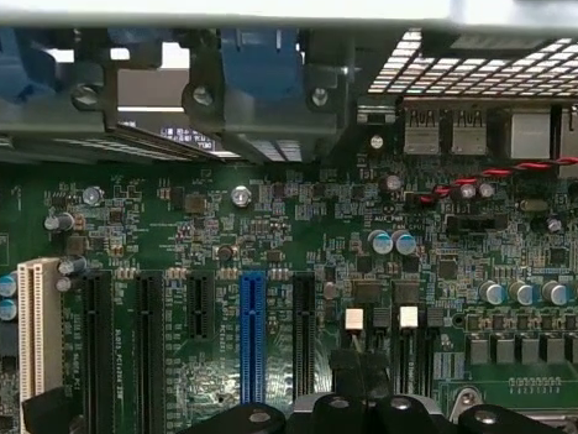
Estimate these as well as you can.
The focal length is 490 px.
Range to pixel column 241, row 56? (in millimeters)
About 71 mm.
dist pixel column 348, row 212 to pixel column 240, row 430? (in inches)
About 4.5 in apart.
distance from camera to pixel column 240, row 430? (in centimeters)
About 9.2 cm.
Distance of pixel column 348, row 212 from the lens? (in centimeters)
Around 19.4 cm.
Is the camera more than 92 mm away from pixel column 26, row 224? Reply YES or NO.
YES
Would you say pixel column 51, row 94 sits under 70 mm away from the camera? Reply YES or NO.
NO
